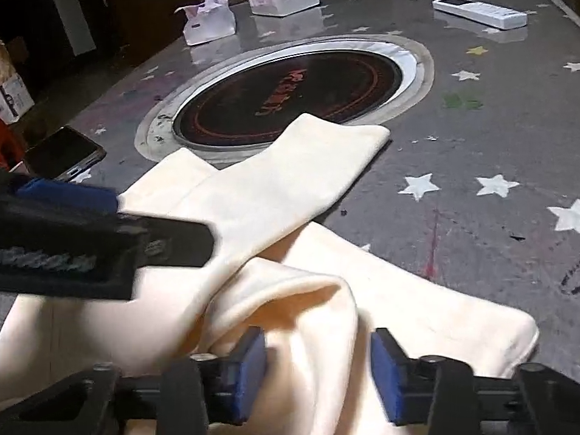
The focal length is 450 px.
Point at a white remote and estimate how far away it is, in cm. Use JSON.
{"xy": [497, 17], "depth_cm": 47.2}
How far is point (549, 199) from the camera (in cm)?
23.2
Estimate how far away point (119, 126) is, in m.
0.479
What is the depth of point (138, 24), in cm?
338.8
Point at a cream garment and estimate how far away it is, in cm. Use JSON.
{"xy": [315, 291], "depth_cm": 17.8}
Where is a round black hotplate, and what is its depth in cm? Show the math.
Pixel: (244, 110)
Edge pixels: (173, 127), (397, 66)
Span in the image = sqrt((397 - 173)^2 + (127 - 66)^2) = 232 px
True span ≈ 23.6 cm
Depth = focal length * true span / span in the image = 450 * 23.6 / 232 = 45.8 cm
